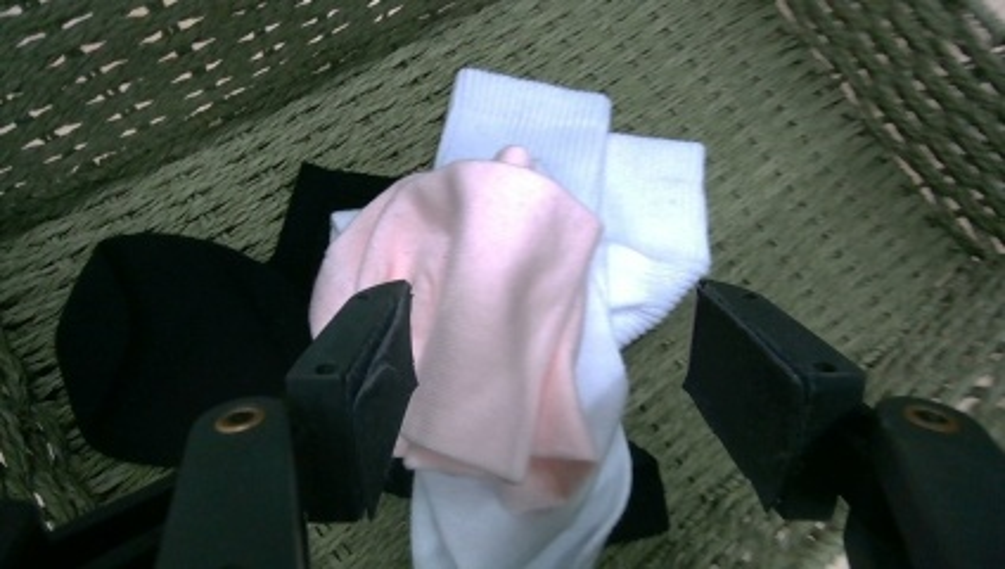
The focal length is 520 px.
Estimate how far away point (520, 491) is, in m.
0.156
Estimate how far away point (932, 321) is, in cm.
23.1
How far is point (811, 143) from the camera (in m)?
0.258
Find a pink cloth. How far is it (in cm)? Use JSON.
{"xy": [475, 231], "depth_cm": 14.3}
